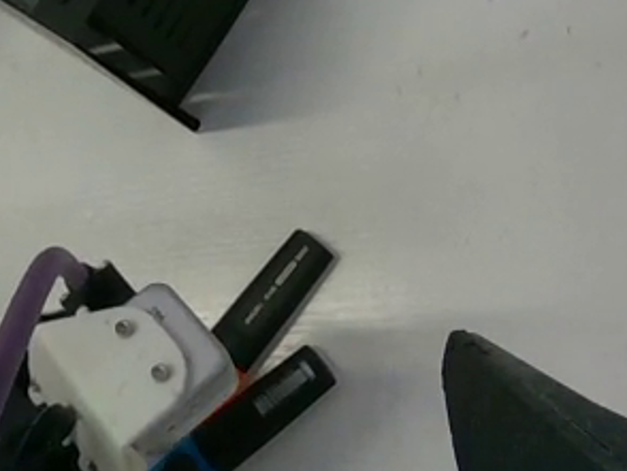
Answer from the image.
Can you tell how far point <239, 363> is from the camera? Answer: 16.0 inches
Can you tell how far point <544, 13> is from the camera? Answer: 16.1 inches
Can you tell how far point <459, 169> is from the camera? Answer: 16.0 inches
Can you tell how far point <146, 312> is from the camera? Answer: 10.0 inches
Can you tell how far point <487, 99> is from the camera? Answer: 16.1 inches
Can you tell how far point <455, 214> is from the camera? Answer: 15.9 inches
